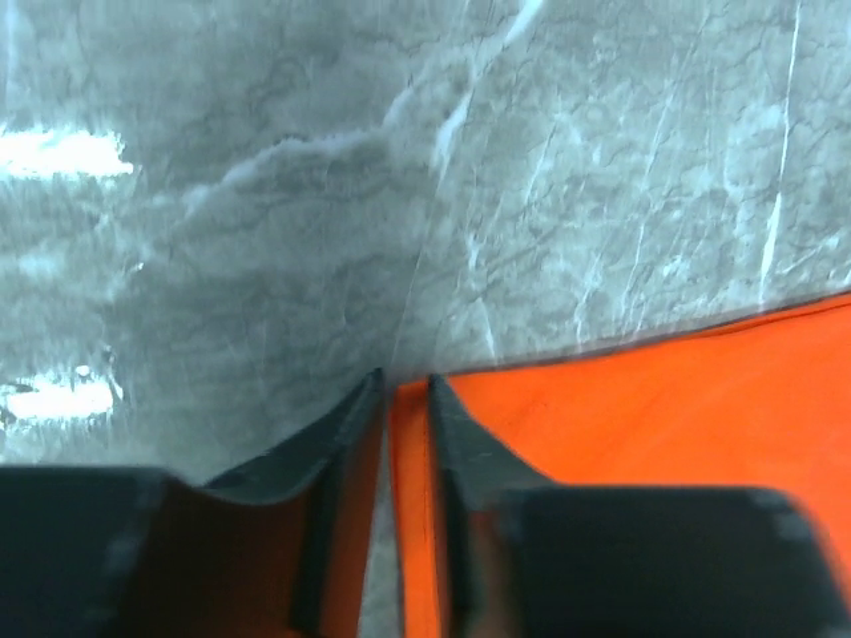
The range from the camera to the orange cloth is 22.0 cm.
